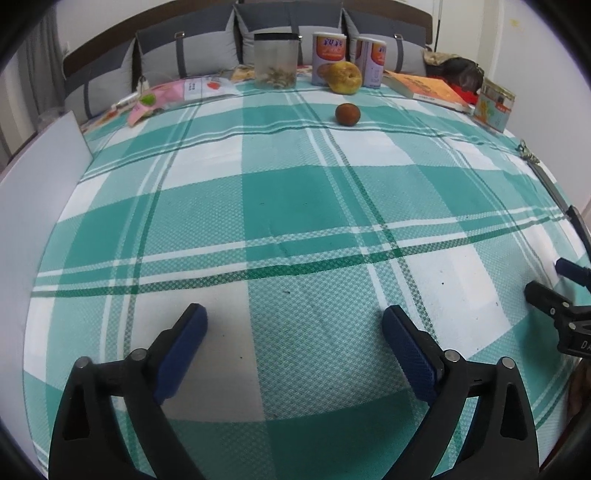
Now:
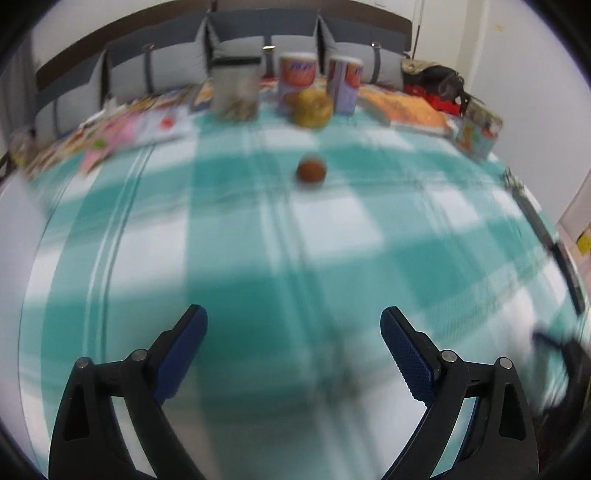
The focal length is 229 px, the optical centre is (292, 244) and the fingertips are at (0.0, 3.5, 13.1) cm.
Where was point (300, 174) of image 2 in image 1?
[338, 116]
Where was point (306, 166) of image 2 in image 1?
[343, 108]
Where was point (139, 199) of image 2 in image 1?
[191, 133]
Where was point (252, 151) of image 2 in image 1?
[295, 102]
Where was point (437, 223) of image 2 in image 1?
[458, 160]
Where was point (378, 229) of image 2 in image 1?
[407, 154]
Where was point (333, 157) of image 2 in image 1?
[365, 111]
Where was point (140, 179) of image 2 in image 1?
[192, 120]
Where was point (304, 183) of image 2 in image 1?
[342, 123]
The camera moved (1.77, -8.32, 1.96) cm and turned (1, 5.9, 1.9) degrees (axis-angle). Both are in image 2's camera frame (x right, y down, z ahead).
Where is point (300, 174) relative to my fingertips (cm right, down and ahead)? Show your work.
Same point in image 1: (338, 116)
Lens distortion: too large to triangulate
Depth ≈ 22.9 cm
Right of the camera ≈ 0.8 cm
Down from the camera ≈ -7.3 cm
Offset = (right, down, depth) - fingertips = (0.8, -7.3, 22.9) - (0.0, 3.5, 13.1) = (0.8, -10.8, 9.8) cm
Is that point where the fingertips would close? no
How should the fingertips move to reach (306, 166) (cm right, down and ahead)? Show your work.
Same point in image 1: (343, 108)
Lens distortion: too large to triangulate
Depth ≈ 22.5 cm
Right of the camera ≈ 1.4 cm
Down from the camera ≈ -8.0 cm
Offset = (right, down, depth) - fingertips = (1.4, -8.0, 22.5) - (0.0, 3.5, 13.1) = (1.4, -11.5, 9.4) cm
Is that point where the fingertips would close? no
